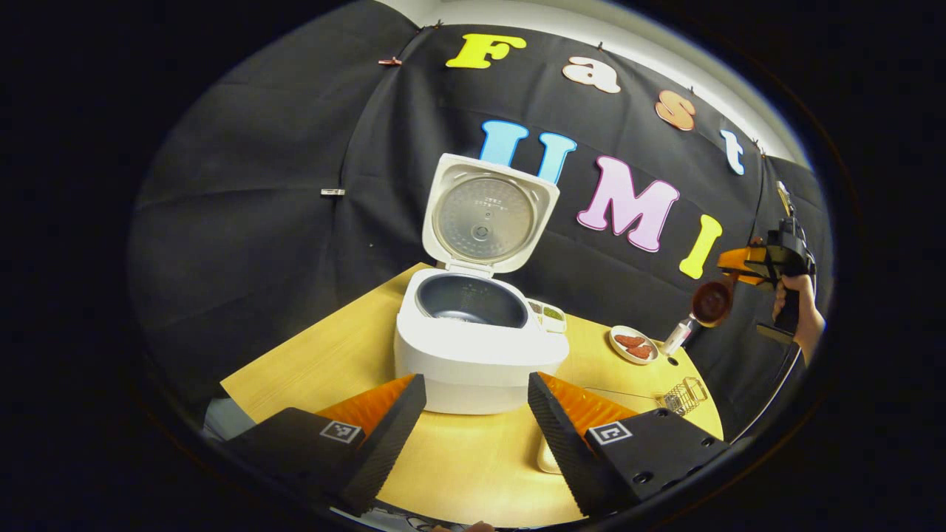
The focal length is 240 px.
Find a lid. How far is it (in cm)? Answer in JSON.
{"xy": [491, 202], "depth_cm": 44.3}
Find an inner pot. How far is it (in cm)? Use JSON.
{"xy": [458, 296], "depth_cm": 52.6}
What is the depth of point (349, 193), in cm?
80.3
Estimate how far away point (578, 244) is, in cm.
77.8
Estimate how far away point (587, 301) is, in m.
0.826
